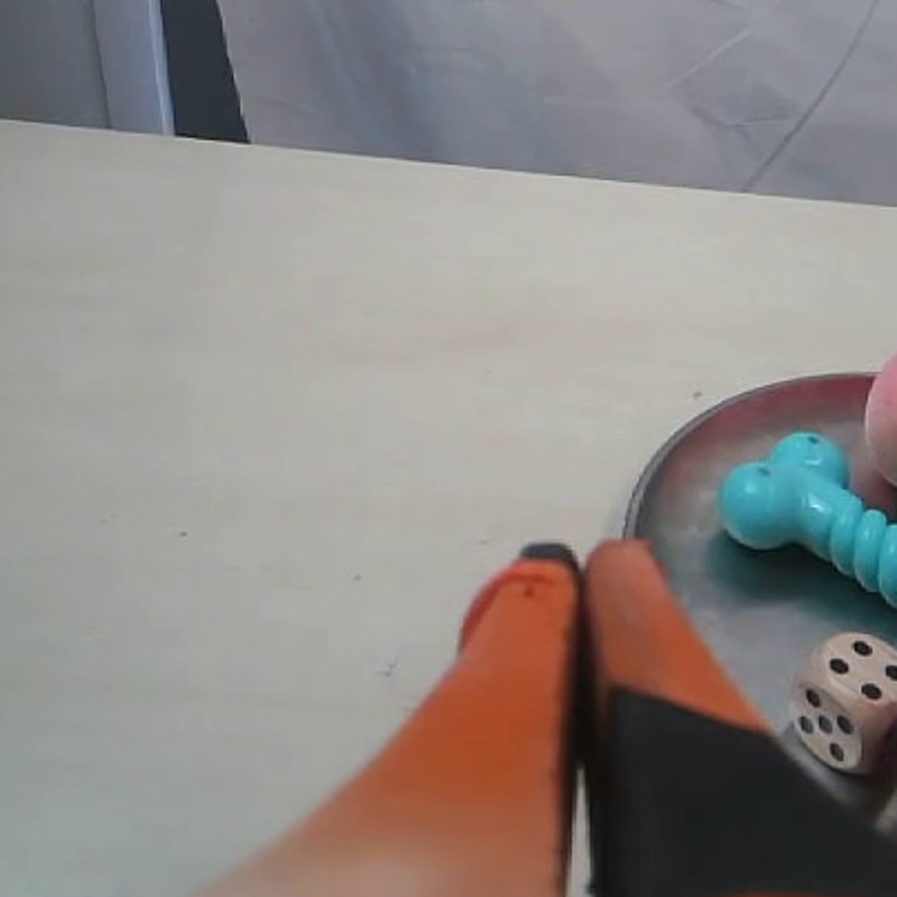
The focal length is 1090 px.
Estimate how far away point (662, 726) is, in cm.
8.0
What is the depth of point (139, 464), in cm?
41.7
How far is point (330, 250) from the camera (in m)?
0.579
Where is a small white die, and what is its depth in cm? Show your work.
Position in the image: (853, 700)
Endpoints: (823, 761), (881, 641)
Size in pixels = √((881 − 823)² + (761 − 641)²) = 133 px
True size ≈ 3.9 cm
Distance = focal length × true size ÷ size in pixels = 1090 × 3.9 ÷ 133 = 32.0 cm
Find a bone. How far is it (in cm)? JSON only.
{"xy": [869, 546], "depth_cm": 37.8}
